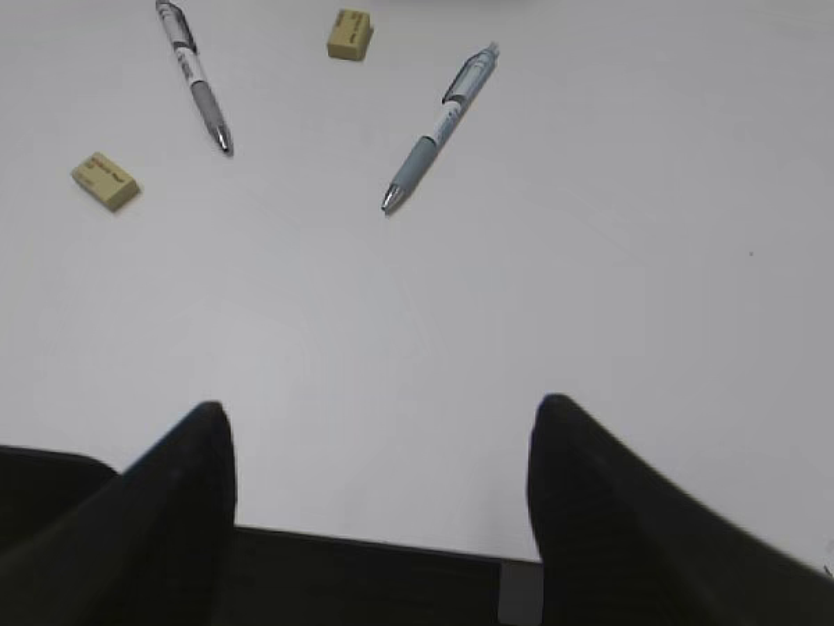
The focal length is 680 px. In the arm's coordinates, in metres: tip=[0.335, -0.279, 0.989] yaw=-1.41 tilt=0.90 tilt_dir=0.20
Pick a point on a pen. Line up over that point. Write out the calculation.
Pen: pixel (477, 68)
Where the gripper would land: (403, 577)
Gap right in the image ≈ 0.054 m
Gap up in the image ≈ 0.293 m
Image right, in the arm's axes = (cos(yaw), sin(yaw)) = (cos(-1.41), sin(-1.41)) = (0.160, -0.987)
Image up, in the arm's axes = (-sin(yaw), cos(yaw)) = (0.987, 0.160)
Move = gap right × image right + gap up × image up = 0.054 × (0.160, -0.987) + 0.293 × (0.987, 0.160) = (0.298, -0.006) m
Goal = tip + move = (0.335, -0.279) + (0.298, -0.006) = (0.633, -0.285) m
Distance to move = √(0.298² + (-0.006)²) = 0.298 m
Lined up already (within 0.02 m)? 0.298 ≥ 0.02, so no
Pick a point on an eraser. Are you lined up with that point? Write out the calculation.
Eraser: pixel (100, 177)
Where the gripper would land: (403, 577)
Gap right in the image ≈ -0.165 m
Gap up in the image ≈ 0.212 m
Image right, in the arm's axes = (cos(yaw), sin(yaw)) = (cos(-1.41), sin(-1.41)) = (0.160, -0.987)
Image up, in the arm's axes = (-sin(yaw), cos(yaw)) = (0.987, 0.160)
Move = gap right × image right + gap up × image up = -0.165 × (0.160, -0.987) + 0.212 × (0.987, 0.160) = (0.183, 0.197) m
Goal = tip + move = (0.335, -0.279) + (0.183, 0.197) = (0.518, -0.082) m
Distance to move = √(0.183² + 0.197²) = 0.269 m
Lined up (within 0.02 m)? 0.269 ≥ 0.02, so no
